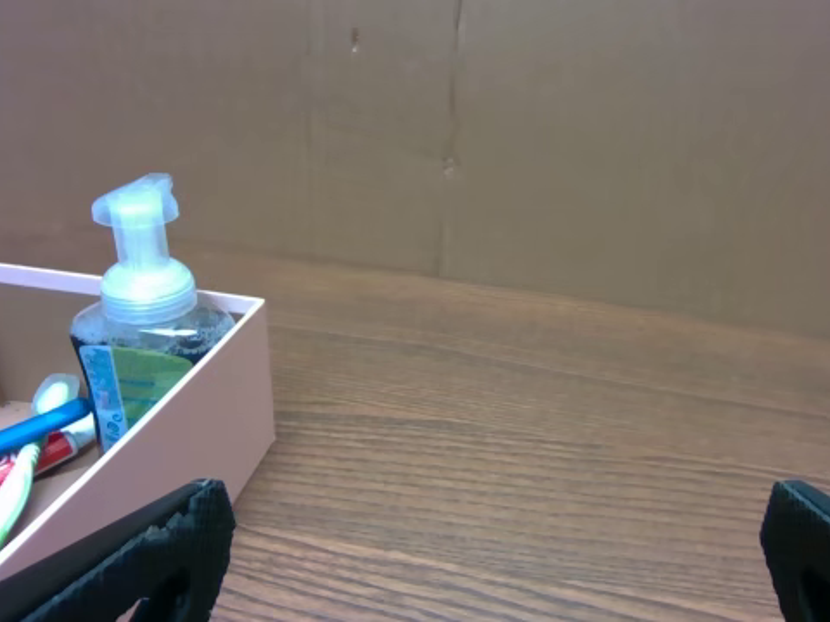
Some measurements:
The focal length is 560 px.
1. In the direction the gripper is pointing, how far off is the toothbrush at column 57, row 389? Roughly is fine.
211 mm
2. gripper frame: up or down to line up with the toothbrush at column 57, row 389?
down
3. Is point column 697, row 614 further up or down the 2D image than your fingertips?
down
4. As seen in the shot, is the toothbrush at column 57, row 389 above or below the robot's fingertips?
above
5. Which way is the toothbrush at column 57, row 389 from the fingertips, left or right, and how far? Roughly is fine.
left 262 mm
